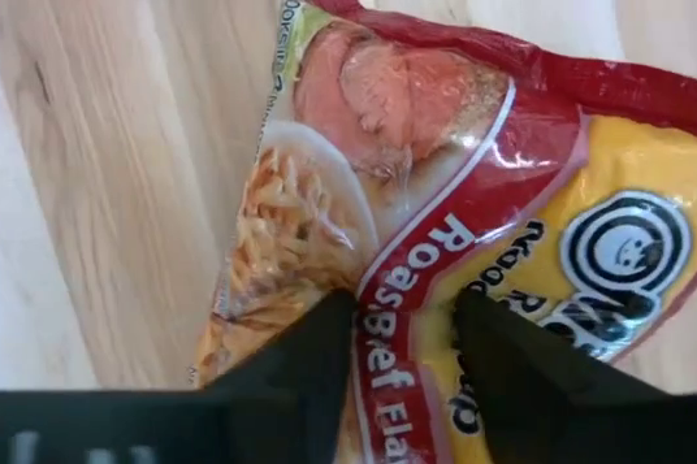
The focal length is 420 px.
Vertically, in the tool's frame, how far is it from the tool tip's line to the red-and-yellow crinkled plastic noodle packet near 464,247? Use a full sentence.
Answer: In the gripper's own frame, the red-and-yellow crinkled plastic noodle packet near 464,247's up/down displacement from the approach line is 2.5cm up.
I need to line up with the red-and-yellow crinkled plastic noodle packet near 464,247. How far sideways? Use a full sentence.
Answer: The left/right displacement of the red-and-yellow crinkled plastic noodle packet near 464,247 relative to the tool tip is 0.9cm right.
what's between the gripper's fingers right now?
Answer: a plastic food packet
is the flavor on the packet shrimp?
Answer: no, it says roast beef
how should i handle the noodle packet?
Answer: grip it gently so the dry noodles don't get crushed and the wrapper doesn't tear.
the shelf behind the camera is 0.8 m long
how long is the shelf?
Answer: 0.8 m
